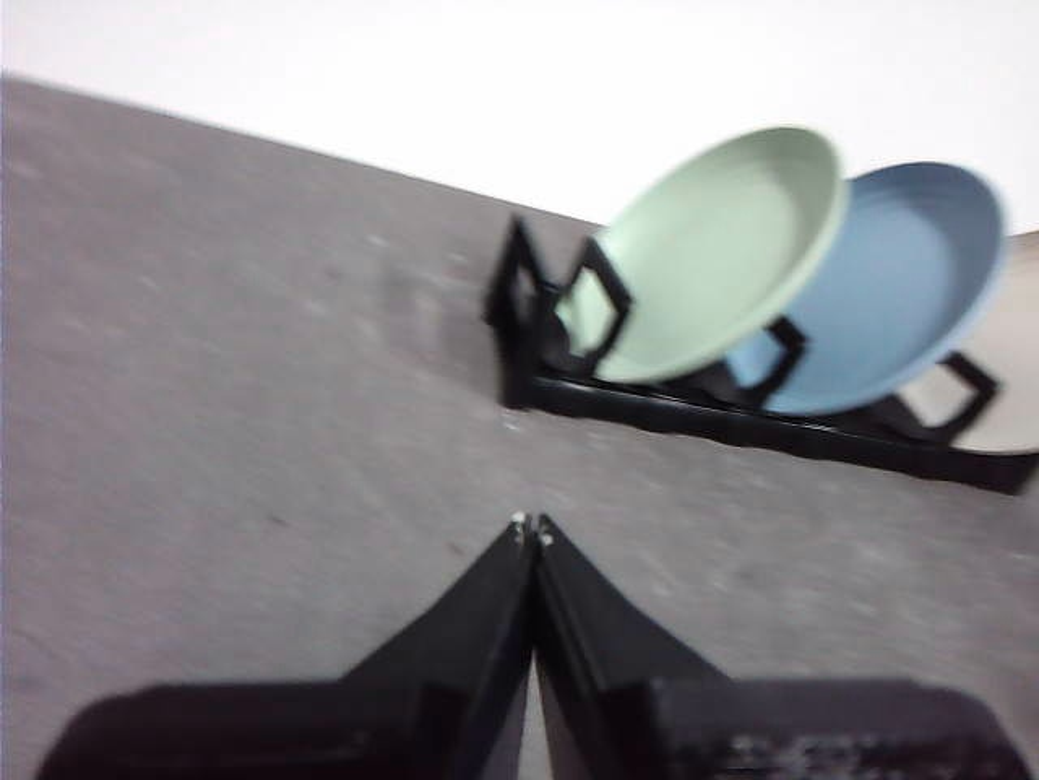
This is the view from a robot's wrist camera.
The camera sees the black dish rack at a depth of 43 cm.
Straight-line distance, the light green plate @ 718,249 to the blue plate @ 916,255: 13 cm.
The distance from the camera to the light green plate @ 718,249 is 47 cm.
